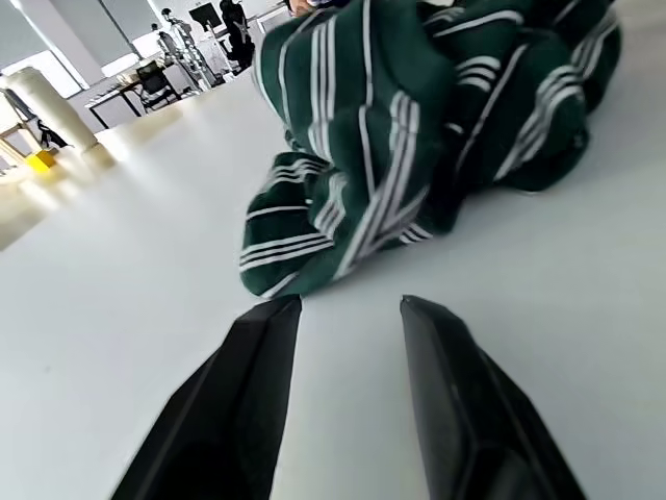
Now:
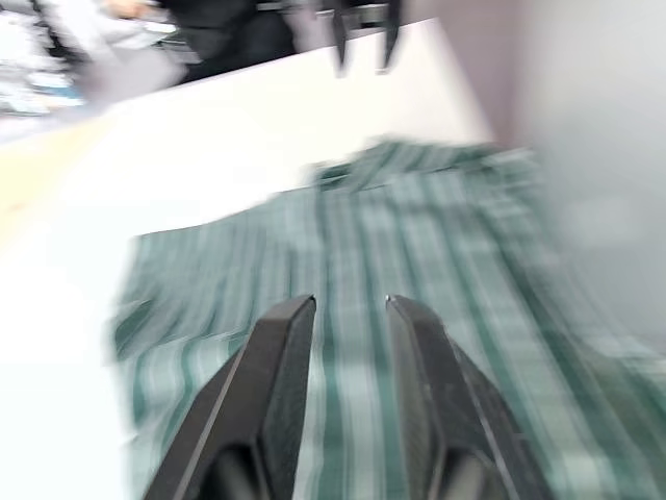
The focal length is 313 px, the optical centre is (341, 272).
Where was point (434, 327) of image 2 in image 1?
on the gripper
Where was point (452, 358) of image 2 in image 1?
on the gripper
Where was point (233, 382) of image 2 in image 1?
on the gripper
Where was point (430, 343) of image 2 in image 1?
on the gripper
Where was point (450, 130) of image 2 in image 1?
out of view
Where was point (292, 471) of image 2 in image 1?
on the gripper
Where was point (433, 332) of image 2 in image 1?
on the gripper
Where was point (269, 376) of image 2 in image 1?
on the gripper
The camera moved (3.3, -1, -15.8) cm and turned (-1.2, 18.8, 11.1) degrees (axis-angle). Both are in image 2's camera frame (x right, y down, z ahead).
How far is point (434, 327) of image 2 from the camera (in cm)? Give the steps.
In image 1: it moves with the camera, so can't triangulate
Depth by eye ≈ 7.2 cm
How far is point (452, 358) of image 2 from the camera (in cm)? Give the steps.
In image 1: it moves with the camera, so can't triangulate
Depth by eye ≈ 6.5 cm
